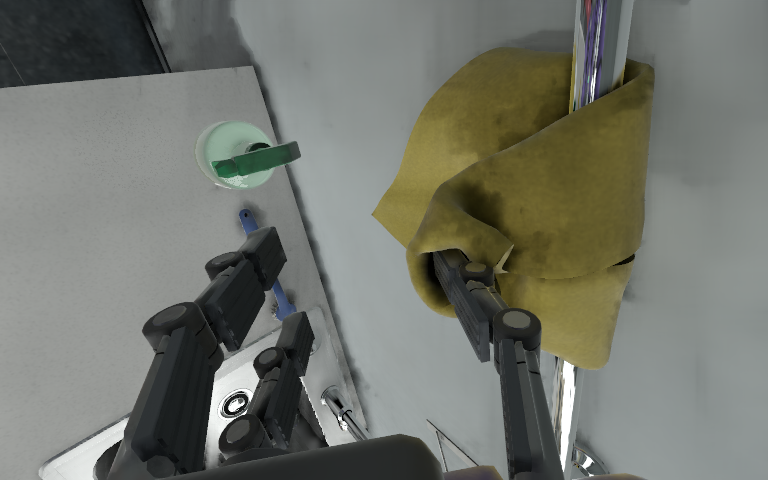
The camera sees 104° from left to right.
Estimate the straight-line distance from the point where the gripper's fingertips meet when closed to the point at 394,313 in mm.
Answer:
356

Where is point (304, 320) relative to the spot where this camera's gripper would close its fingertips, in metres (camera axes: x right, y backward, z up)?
(-0.036, -0.018, -0.020)

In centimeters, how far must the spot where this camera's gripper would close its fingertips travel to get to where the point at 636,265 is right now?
18.3

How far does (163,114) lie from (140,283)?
0.265 metres

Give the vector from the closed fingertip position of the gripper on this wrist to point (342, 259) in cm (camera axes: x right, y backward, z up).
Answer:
(-6.9, -41.7, -1.2)

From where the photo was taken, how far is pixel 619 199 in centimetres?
12.3

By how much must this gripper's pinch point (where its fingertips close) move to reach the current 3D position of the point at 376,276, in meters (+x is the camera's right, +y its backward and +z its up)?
(-0.003, -0.338, -0.034)

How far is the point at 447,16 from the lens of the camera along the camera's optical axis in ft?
0.755

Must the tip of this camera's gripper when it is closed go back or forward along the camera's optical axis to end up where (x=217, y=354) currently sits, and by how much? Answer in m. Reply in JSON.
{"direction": "back", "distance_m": 0.056}

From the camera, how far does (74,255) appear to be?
424 mm

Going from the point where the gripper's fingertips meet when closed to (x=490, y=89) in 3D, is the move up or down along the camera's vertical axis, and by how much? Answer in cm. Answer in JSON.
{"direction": "up", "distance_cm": 10.9}

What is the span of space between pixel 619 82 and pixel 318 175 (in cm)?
44.0

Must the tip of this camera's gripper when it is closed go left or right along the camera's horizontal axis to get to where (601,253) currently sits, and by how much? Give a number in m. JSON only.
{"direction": "right", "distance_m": 0.102}

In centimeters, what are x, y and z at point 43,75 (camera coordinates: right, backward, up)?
(-107.4, -94.8, 51.9)

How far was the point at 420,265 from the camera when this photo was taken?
157 mm

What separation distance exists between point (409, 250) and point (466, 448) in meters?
0.488

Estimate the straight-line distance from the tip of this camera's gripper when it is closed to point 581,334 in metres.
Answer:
0.113

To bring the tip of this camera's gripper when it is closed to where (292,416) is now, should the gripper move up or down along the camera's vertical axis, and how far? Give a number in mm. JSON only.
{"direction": "down", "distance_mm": 52}

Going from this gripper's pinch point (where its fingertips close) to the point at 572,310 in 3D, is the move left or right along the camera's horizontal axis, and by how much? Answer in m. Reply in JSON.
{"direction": "right", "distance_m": 0.101}

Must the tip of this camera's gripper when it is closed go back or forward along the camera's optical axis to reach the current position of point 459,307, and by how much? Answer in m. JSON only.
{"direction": "back", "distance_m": 0.027}
